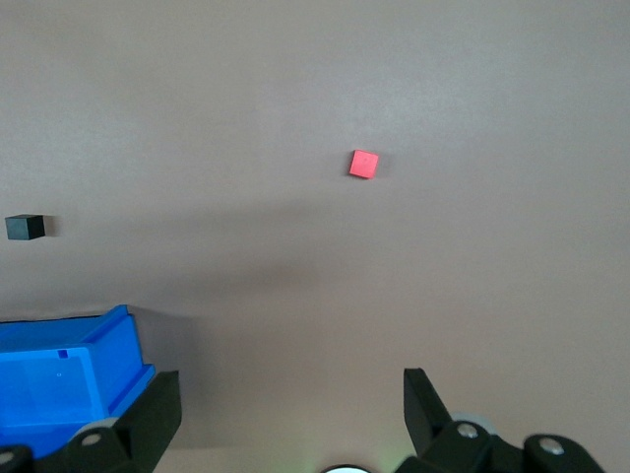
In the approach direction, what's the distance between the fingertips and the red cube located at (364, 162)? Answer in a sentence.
Along where the gripper points, the separation between its tips and the red cube located at (364, 162) is 40.1 centimeters.
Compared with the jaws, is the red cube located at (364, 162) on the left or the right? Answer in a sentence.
To grasp the red cube located at (364, 162), the jaws have to slide right.
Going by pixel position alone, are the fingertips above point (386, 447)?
Yes.
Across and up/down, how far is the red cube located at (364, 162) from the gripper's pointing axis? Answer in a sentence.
To line the gripper up with the red cube located at (364, 162) in its own frame, it should move 8.3 centimeters to the right and 12.3 centimeters up.
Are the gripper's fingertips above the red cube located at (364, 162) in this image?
No.
